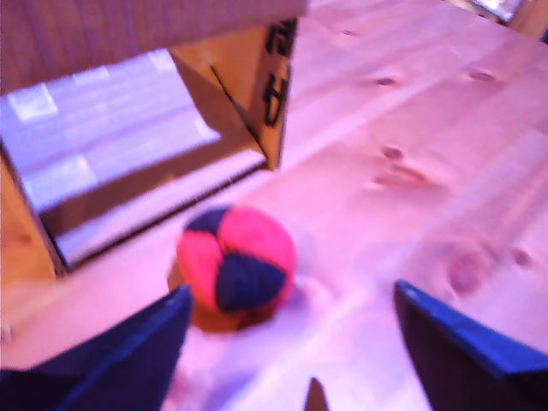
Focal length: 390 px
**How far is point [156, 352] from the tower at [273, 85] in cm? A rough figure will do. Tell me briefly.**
~18 cm

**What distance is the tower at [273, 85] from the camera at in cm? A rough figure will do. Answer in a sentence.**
It's 23 cm away.

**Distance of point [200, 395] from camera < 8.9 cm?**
no

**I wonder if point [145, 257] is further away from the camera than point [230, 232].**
yes

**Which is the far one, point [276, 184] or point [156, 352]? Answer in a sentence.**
Point [276, 184], it's more distant.

